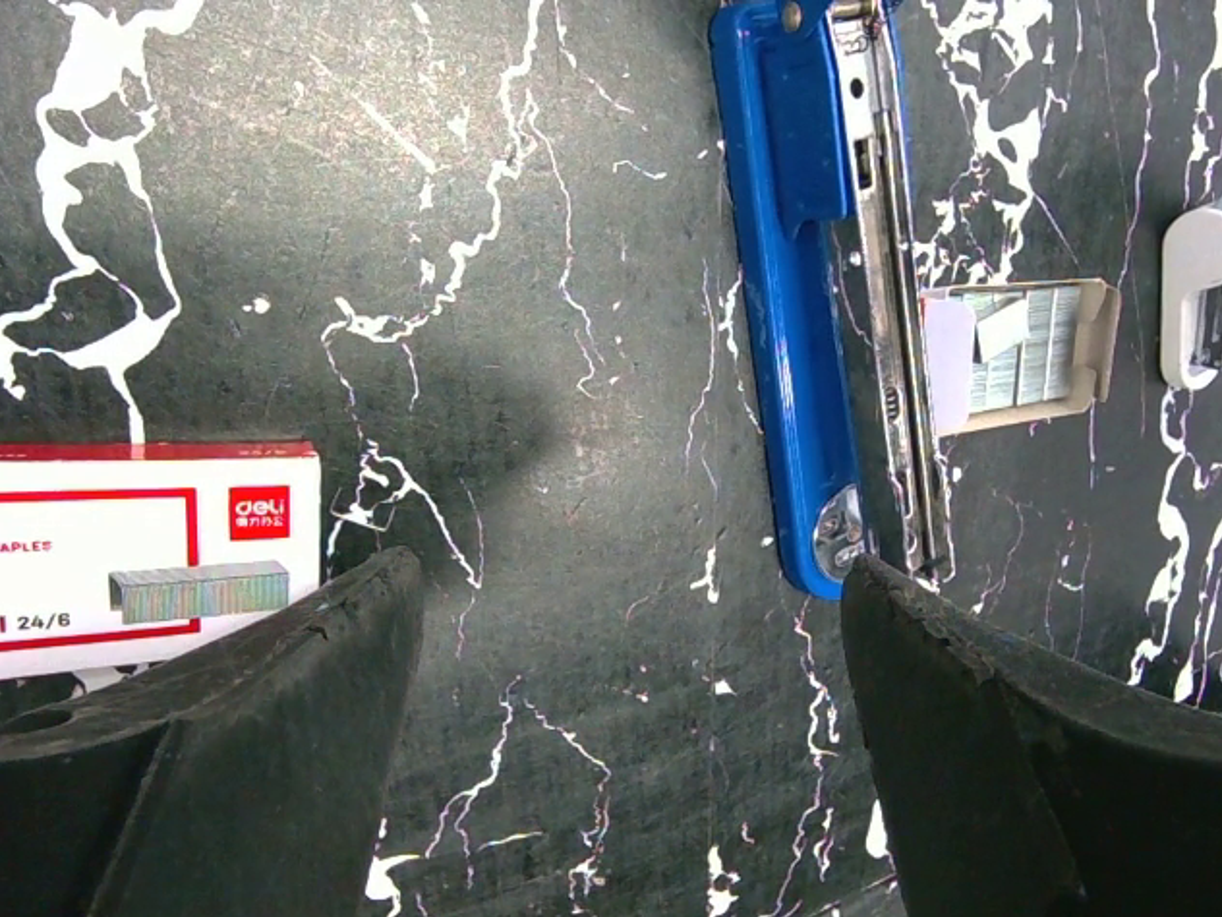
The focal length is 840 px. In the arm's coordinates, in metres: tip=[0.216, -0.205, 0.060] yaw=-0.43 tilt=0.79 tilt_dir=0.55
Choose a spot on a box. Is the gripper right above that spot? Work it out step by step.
Box: at (45, 560)
Going straight down, the gripper lands at: (528, 505)
Gap right in the image ≈ -0.089 m
Gap up in the image ≈ 0.007 m (measured in the arm's xy plane; from this camera angle, the point appears below the landing spot)
Image right, in the arm's axes = (cos(yaw), sin(yaw)) = (cos(-0.43), sin(-0.43)) = (0.909, -0.417)
Image up, in the arm's axes = (-sin(yaw), cos(yaw)) = (0.417, 0.909)
Move = gap right · image right + gap up · image up = -0.089 · (0.909, -0.417) + 0.007 · (0.417, 0.909) = (-0.078, 0.043) m
Goal = tip + move = (0.216, -0.205) + (-0.078, 0.043) = (0.138, -0.162) m
Length of the move = √((-0.078)² + 0.043²) = 0.089 m
Lined up (within 0.02 m)? 0.089 ≥ 0.02, so no
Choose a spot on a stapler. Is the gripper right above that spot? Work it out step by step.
Stapler: at (809, 66)
Going straight down, the gripper lands at: (528, 505)
Gap right in the image ≈ 0.053 m
Gap up in the image ≈ 0.093 m
Image right, in the arm's axes = (cos(yaw), sin(yaw)) = (cos(-0.43), sin(-0.43)) = (0.909, -0.417)
Image up, in the arm's axes = (-sin(yaw), cos(yaw)) = (0.417, 0.909)
Move = gap right · image right + gap up · image up = 0.053 · (0.909, -0.417) + 0.093 · (0.417, 0.909) = (0.087, 0.062) m
Goal = tip + move = (0.216, -0.205) + (0.087, 0.062) = (0.303, -0.143) m
Length of the move = √(0.087² + 0.062²) = 0.107 m
Lined up (within 0.02 m)? 0.107 ≥ 0.02, so no
